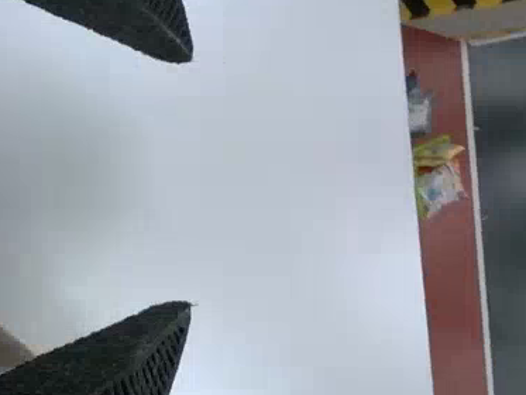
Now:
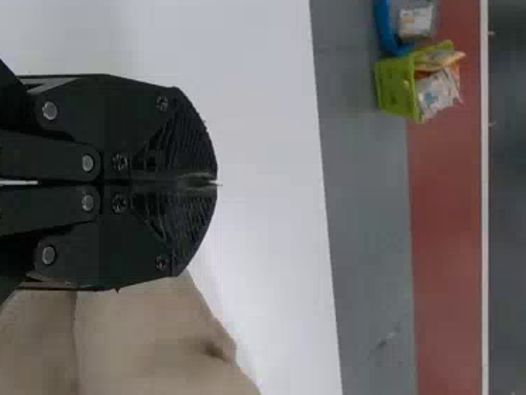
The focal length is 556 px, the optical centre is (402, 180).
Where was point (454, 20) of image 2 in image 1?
[445, 116]
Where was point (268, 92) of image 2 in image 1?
[378, 167]
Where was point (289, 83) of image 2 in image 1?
[396, 158]
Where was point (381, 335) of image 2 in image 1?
out of view
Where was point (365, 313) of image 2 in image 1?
out of view
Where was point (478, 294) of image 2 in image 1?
out of view
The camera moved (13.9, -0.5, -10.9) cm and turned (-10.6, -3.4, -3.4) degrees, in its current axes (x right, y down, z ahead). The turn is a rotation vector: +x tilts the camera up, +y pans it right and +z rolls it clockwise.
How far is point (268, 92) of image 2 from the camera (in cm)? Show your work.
Same point in image 1: (378, 167)
Lens distortion: small
Without the rotation = (378, 167) rotated by (10.6, 3.4, 3.4) degrees = (415, 62)
Disparity in x = 415 − 268 = 147 px
Pixels from centre = 415 − 402 = 13 px
Depth = (focal length × move right − pixels from centre × move ahead) ÷ disparity = (556 × 13.9 − 13 × (-10.9)) ÷ 147 = (7728.4 − (-141.7)) ÷ 147 = 7870.1 ÷ 147 = 53.5 cm
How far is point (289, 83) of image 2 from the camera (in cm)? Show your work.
Same point in image 1: (396, 158)
Lens distortion: small
Without the rotation = (396, 158) rotated by (10.6, 3.4, 3.4) degrees = (434, 54)
Disparity in x = 434 − 289 = 145 px
Pixels from centre = 434 − 402 = 32 px
Depth = (focal length × move right − pixels from centre × move ahead) ÷ disparity = (556 × 13.9 − 32 × (-10.9)) ÷ 145 = (7728.4 − (-348.8)) ÷ 145 = 8077.2 ÷ 145 = 55.7 cm
